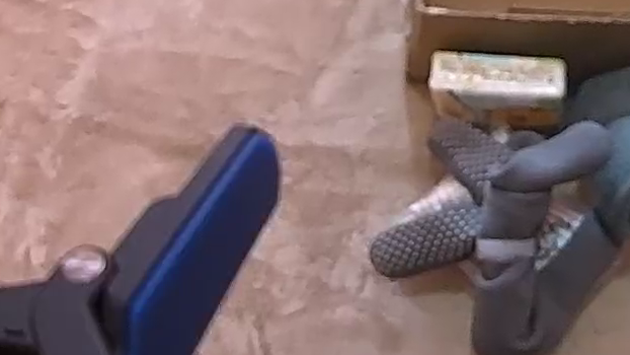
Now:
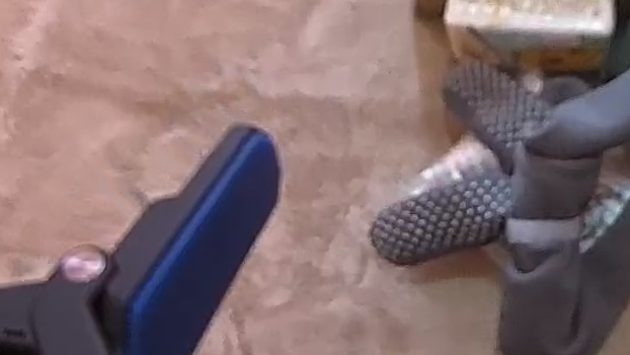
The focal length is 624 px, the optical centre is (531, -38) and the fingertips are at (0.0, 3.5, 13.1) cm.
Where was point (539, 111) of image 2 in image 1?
[504, 156]
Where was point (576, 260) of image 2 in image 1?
[532, 273]
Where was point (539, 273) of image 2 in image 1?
[500, 280]
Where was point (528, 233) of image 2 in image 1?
[492, 250]
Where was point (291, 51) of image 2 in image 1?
[303, 107]
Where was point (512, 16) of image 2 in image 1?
[483, 82]
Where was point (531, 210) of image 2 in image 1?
[495, 232]
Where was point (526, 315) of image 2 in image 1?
[491, 316]
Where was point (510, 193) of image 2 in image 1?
[480, 219]
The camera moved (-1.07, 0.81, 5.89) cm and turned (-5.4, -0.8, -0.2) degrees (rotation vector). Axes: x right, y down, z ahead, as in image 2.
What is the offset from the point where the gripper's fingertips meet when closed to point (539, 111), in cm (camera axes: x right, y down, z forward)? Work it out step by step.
Same point in image 1: (504, 156)
Lens distortion: small
With the camera's turn undone = (504, 156) rotated by (5.4, 0.8, 0.2) degrees = (513, 93)
Disparity in x = 513 − 539 = -26 px
Pixels from centre = 513 − 531 = -18 px
Depth = (focal length × move right − pixels from centre × move ahead) ÷ disparity = (624 × (-1.07) − (-18) × 5.89) ÷ (-26) = (-667.68 − (-106.02)) ÷ (-26) = -561.66 ÷ (-26) = 21.6 cm
Right of the camera = (x − centre x) × depth ÷ focal length = (539 − 531) × 21.6 ÷ 624 = 0.3 cm
Down from the camera = (y − centre y) × depth ÷ focal length = (111 − (-38)) × 21.6 ÷ 624 = 5.2 cm
From the fingertips = (right, down, depth) − fingertips = (0.3, 5.2, 21.6) − (0.0, 3.5, 13.1) = (0.3, 1.7, 8.5) cm
Between the fingers? no
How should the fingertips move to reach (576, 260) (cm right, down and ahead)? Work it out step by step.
Same point in image 1: (532, 273)
Lens distortion: too large to triangulate
Depth by eye ≈ 18.3 cm
Right of the camera ≈ 1.4 cm
Down from the camera ≈ 9.5 cm
From the fingertips = (right, down, depth) − fingertips = (1.4, 9.5, 18.3) − (0.0, 3.5, 13.1) = (1.4, 6.0, 5.2) cm
Between the fingers? no
